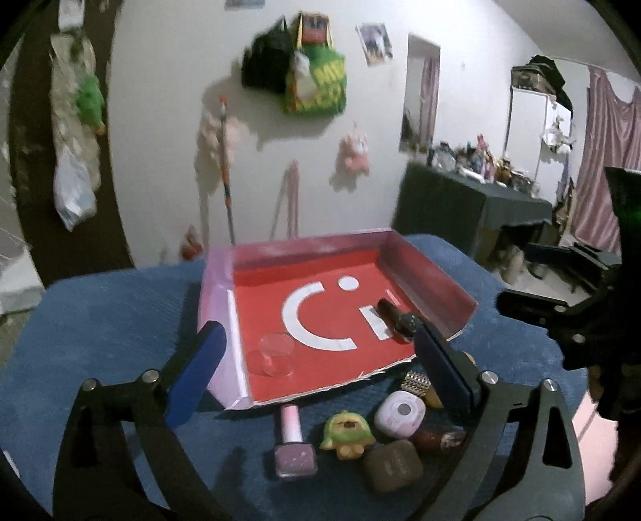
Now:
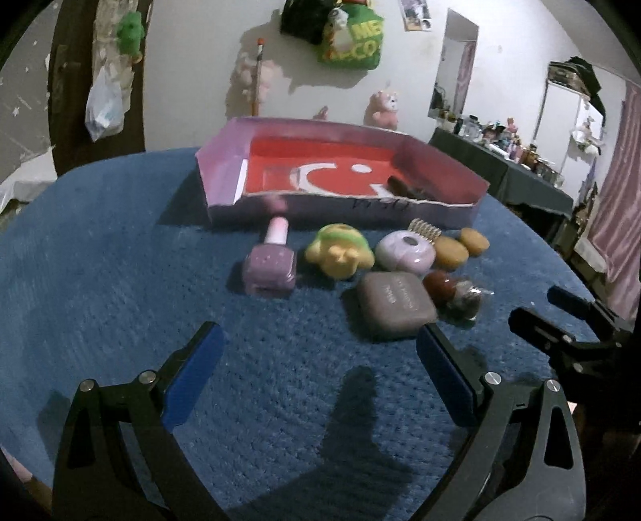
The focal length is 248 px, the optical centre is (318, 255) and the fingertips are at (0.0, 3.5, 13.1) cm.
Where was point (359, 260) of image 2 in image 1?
[363, 448]
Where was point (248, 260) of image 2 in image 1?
[278, 461]
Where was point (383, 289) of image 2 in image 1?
[384, 465]
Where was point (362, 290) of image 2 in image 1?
[368, 468]
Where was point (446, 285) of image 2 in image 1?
[433, 442]
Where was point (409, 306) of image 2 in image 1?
[403, 472]
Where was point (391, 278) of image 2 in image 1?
[389, 452]
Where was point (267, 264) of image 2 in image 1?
[294, 466]
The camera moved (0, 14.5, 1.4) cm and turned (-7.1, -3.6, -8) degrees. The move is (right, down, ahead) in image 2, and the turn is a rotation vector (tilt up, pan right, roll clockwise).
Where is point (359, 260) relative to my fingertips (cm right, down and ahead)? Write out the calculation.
In image 1: (363, 448)
Lens distortion: too large to triangulate
Depth: about 16.7 cm
Right of the camera = (x - centre x) * depth / focal length = (359 - 318) * 16.7 / 248 = 2.8 cm
Down from the camera = (y - centre y) * depth / focal length = (260 - 255) * 16.7 / 248 = 0.3 cm
From the fingertips = (right, down, depth) - fingertips = (2.8, 0.3, 16.7) - (0.0, 3.5, 13.1) = (2.8, -3.2, 3.6) cm
Would closing now pinch that exact spot? no
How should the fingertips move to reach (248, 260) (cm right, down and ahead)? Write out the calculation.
In image 1: (278, 461)
Lens distortion: too large to triangulate
Depth: about 15.7 cm
Right of the camera = (x - centre x) * depth / focal length = (248 - 318) * 15.7 / 248 = -4.4 cm
Down from the camera = (y - centre y) * depth / focal length = (260 - 255) * 15.7 / 248 = 0.3 cm
From the fingertips = (right, down, depth) - fingertips = (-4.4, 0.3, 15.7) - (0.0, 3.5, 13.1) = (-4.4, -3.2, 2.6) cm
Would closing now pinch that exact spot? no
